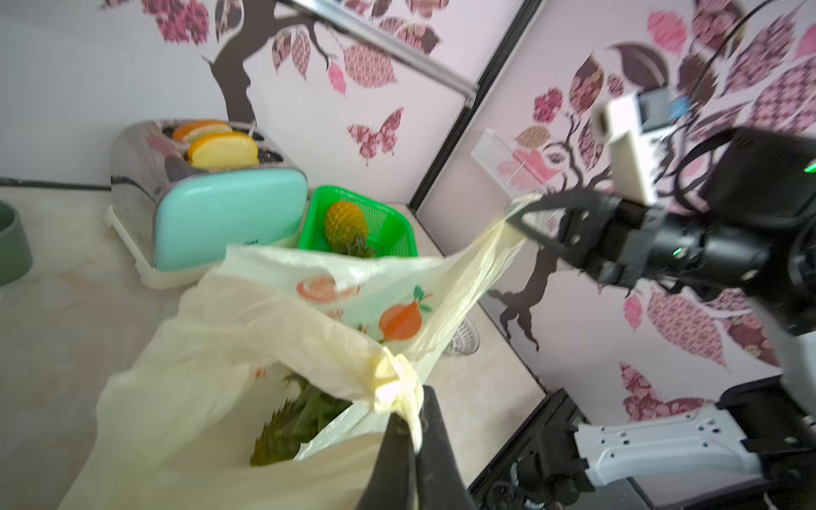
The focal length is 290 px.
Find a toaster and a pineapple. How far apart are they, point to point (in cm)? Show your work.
Toaster: pixel (182, 209), depth ≈ 39.0 cm
Pineapple: pixel (347, 229), depth ≈ 64.8 cm
Difference across the image ≈ 16.8 cm
Depth difference = 64.8 - 39.0 = 25.8 cm
Straight-line distance = √(difference across the image² + depth difference²) = √(16.8² + 25.8²) = 30.8 cm
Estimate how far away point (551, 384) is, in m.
0.798
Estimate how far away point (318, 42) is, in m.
0.587
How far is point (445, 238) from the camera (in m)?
1.038
